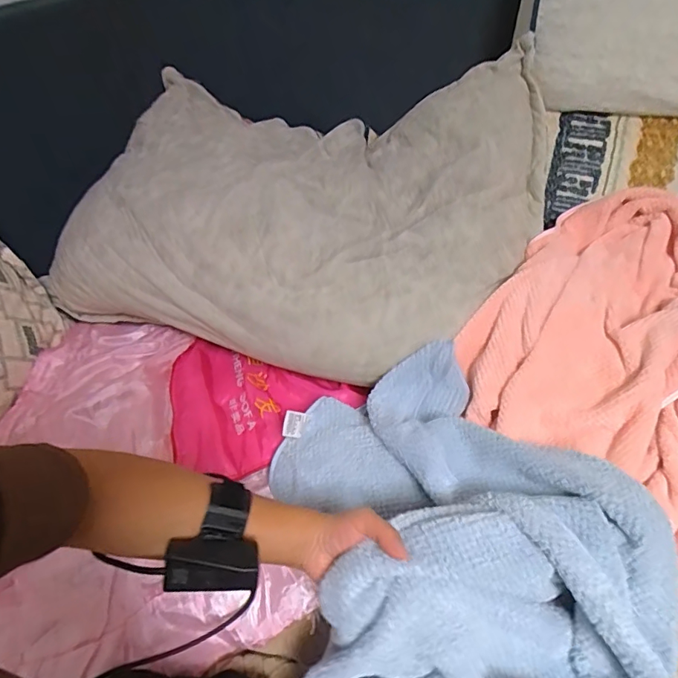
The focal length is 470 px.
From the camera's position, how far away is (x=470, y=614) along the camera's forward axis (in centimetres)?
37.2

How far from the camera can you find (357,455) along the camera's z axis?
1.758ft

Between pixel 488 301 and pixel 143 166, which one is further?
pixel 143 166

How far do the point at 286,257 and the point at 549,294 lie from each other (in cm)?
33.9

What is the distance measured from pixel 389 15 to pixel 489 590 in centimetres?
111.6

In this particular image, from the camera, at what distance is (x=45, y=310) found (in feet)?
2.57

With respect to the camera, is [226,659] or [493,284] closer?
[226,659]

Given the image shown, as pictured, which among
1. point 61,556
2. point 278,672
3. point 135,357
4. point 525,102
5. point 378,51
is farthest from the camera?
point 378,51

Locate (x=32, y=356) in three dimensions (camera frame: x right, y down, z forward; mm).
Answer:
(-482, 27, 730)

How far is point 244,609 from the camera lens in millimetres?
497

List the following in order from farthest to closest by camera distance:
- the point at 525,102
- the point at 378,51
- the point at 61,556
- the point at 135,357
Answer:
1. the point at 378,51
2. the point at 135,357
3. the point at 525,102
4. the point at 61,556

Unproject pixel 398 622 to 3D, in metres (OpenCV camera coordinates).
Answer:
(0.046, 0.216, 0.356)

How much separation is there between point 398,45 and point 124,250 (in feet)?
2.82

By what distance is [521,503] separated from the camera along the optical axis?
405 millimetres

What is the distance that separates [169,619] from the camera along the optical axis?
50.3 cm

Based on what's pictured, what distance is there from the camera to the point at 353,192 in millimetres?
663

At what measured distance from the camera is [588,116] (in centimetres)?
69.7

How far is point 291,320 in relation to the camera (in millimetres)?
606

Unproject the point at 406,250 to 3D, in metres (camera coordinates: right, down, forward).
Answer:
(0.088, -0.115, 0.608)

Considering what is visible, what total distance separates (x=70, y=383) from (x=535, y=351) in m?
0.67

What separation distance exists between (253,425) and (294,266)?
0.22m

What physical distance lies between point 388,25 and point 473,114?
553 mm
